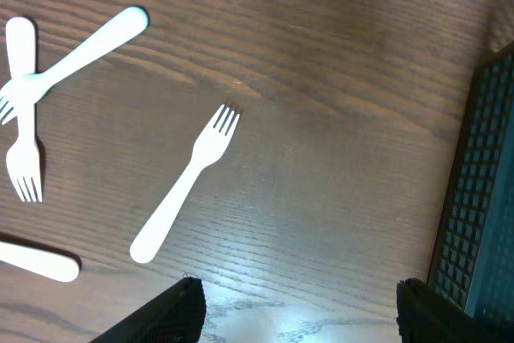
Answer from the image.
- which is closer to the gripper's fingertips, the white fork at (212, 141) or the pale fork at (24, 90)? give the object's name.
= white fork
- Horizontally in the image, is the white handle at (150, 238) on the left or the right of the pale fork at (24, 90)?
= right
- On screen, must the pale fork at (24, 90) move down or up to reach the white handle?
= down
